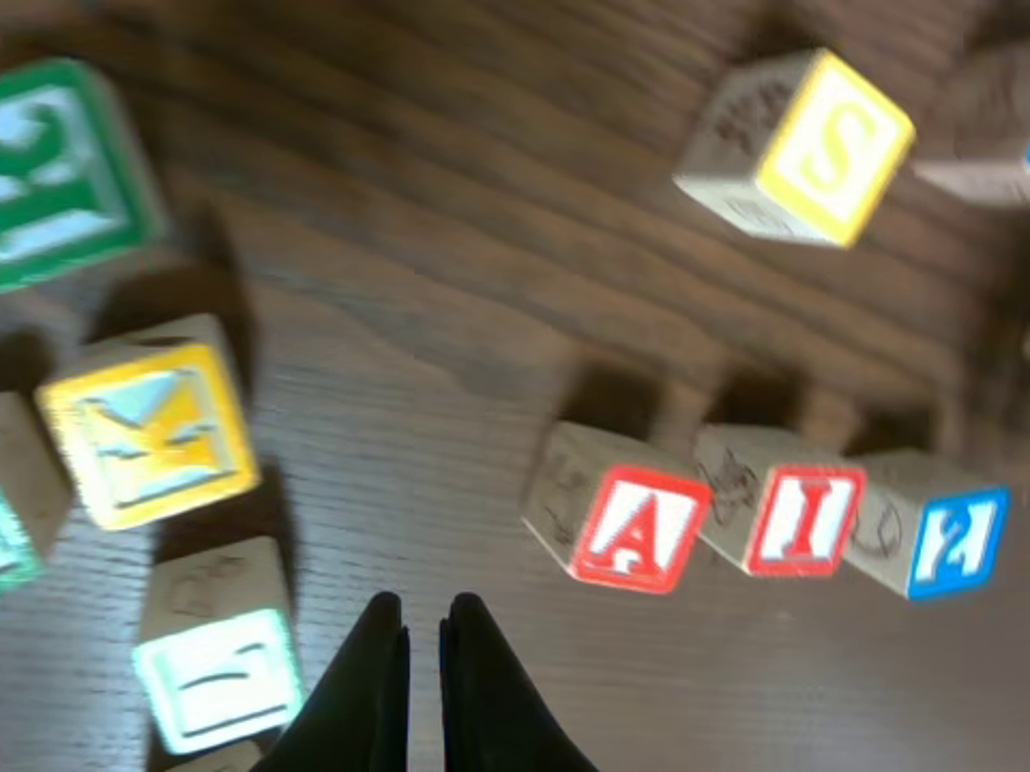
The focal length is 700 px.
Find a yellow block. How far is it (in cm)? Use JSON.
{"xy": [846, 131], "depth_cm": 14.4}
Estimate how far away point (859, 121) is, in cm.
14.4
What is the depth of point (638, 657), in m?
0.211
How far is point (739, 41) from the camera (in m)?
0.164
